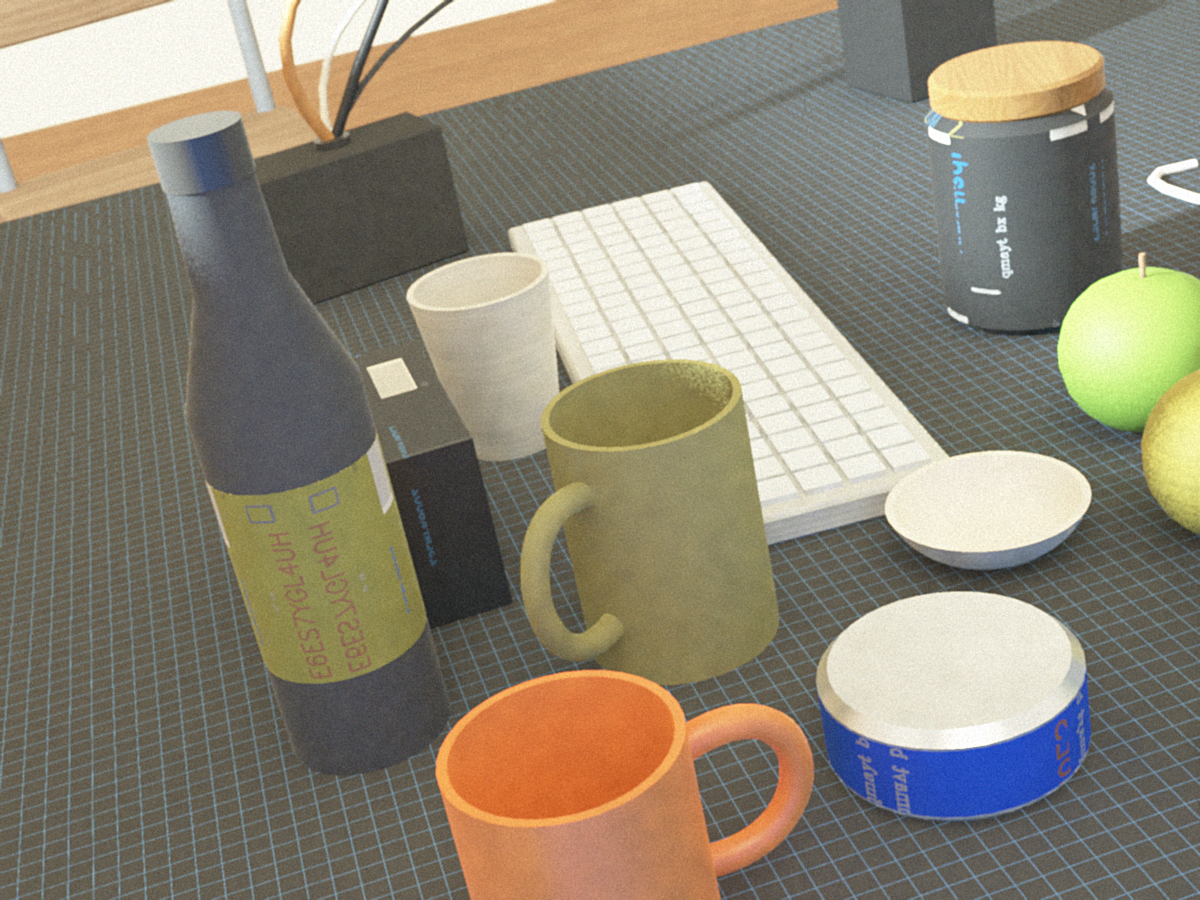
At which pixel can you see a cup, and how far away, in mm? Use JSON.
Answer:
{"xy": [492, 347], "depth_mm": 794}

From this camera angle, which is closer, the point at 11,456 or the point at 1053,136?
the point at 1053,136

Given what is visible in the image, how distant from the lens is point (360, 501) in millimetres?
586

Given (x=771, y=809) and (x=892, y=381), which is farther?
(x=892, y=381)

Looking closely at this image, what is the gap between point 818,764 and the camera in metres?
0.580

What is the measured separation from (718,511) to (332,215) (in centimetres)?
51.4

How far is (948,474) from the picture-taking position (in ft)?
2.311

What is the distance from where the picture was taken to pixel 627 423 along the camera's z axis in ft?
2.182

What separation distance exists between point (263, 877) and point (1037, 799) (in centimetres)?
25.2

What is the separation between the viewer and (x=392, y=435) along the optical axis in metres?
0.689

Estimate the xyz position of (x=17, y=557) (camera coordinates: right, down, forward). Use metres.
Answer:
(-0.277, 0.051, 0.833)

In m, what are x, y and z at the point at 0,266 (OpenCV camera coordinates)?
(-0.434, -0.133, 1.268)

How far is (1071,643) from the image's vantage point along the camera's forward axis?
21.83 inches

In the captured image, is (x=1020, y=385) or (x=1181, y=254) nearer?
(x=1020, y=385)

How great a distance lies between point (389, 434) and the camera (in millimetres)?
690

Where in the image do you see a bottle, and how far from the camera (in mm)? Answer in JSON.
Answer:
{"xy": [296, 473], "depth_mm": 571}

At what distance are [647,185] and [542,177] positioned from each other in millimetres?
94

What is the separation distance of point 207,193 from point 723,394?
20.2 centimetres

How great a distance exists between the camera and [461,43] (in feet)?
15.673
